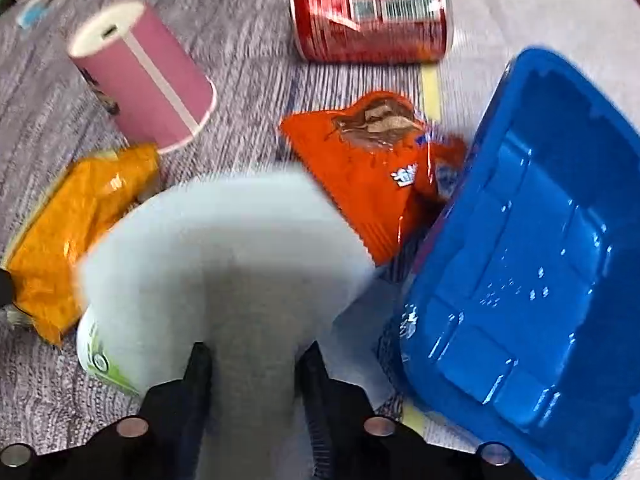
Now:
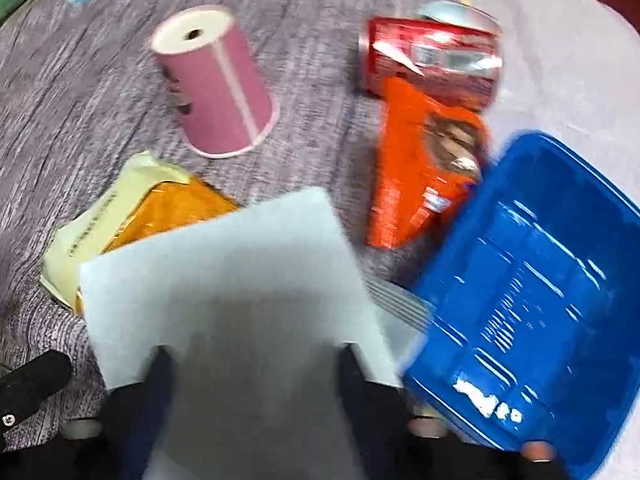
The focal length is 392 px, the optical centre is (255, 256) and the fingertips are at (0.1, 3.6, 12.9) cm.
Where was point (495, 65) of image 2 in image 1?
[442, 6]
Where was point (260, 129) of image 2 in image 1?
[198, 118]
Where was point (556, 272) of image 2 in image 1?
[556, 221]
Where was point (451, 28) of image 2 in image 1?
out of view
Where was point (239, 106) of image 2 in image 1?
[169, 98]
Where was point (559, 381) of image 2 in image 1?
[564, 353]
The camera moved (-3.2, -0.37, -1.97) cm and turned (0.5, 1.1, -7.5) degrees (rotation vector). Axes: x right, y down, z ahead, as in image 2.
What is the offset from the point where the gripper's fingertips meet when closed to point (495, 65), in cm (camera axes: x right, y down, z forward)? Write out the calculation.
Match in image 1: (442, 6)
Lens distortion: too large to triangulate
Estimated depth ≈ 18.9 cm
Right of the camera ≈ 15.0 cm
Down from the camera ≈ -11.9 cm
Offset = (right, down, depth) - fingertips = (15.0, -11.9, 18.9) - (0.1, 3.6, 12.9) = (14.9, -15.5, 6.0) cm
Would closing now pinch that exact spot? no
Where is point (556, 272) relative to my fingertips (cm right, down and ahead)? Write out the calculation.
Match in image 1: (556, 221)
Lens distortion: too large to triangulate
Estimated depth ≈ 17.3 cm
Right of the camera ≈ 17.1 cm
Down from the camera ≈ 0.9 cm
Offset = (right, down, depth) - fingertips = (17.1, 0.9, 17.3) - (0.1, 3.6, 12.9) = (17.0, -2.7, 4.4) cm
Would closing now pinch that exact spot? no
